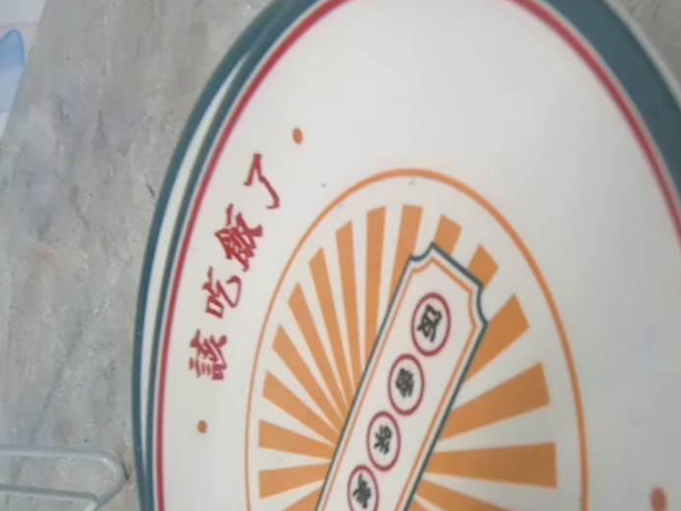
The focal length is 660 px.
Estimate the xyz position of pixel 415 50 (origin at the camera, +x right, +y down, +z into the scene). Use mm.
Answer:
(16, -37, 136)

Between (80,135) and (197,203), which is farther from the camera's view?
(80,135)

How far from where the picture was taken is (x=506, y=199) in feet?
0.39

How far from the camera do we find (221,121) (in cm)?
19.0

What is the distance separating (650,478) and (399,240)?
7.6 cm

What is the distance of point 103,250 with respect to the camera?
1.122 feet

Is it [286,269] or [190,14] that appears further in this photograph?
[190,14]

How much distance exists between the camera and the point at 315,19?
15.9 centimetres

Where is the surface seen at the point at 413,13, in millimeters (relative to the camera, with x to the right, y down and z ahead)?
(15, -43, 135)

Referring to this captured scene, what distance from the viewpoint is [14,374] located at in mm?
429

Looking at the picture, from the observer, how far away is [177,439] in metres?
0.20

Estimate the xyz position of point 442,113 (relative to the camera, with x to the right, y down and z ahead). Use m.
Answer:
(0.020, -0.025, 0.132)

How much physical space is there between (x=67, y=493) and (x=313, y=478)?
0.747ft

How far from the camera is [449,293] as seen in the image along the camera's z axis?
0.13m

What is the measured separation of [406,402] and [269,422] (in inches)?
2.03

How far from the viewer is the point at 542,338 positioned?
0.360ft

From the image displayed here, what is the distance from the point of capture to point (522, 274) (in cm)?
11.5

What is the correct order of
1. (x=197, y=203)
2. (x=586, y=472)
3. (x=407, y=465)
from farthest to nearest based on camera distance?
(x=197, y=203) → (x=407, y=465) → (x=586, y=472)

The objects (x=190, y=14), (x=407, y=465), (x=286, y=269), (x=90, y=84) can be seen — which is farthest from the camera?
(x=90, y=84)

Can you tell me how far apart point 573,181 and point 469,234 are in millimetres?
28

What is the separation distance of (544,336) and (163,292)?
133 mm

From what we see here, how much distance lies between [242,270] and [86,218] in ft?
0.63

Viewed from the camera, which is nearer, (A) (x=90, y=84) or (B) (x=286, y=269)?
(B) (x=286, y=269)
